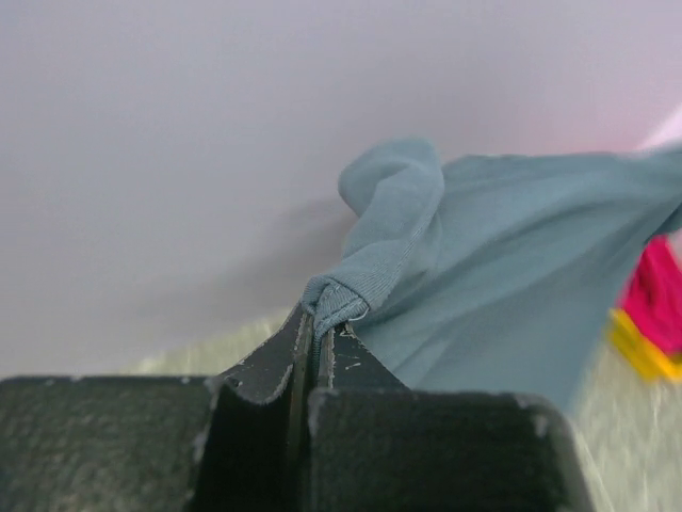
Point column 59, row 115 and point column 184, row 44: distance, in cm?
9.1 cm
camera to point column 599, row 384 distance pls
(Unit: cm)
68.8 cm
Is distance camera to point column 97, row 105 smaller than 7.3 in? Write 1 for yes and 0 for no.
0
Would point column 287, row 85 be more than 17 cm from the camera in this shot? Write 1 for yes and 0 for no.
1
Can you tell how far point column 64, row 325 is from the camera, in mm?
423 mm
